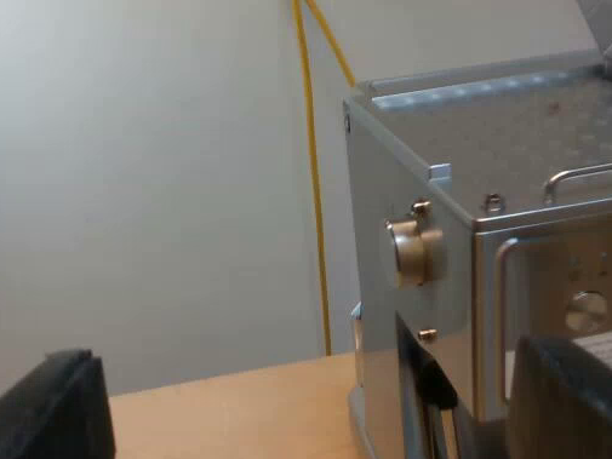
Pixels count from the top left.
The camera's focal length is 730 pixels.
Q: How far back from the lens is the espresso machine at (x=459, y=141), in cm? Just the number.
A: 39.4
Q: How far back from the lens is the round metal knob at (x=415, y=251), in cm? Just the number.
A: 37.2
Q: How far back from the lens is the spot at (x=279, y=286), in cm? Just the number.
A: 130.4
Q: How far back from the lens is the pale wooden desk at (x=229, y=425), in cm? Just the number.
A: 70.3
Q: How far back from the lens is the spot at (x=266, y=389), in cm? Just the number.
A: 75.3
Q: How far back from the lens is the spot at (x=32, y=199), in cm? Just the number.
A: 118.0
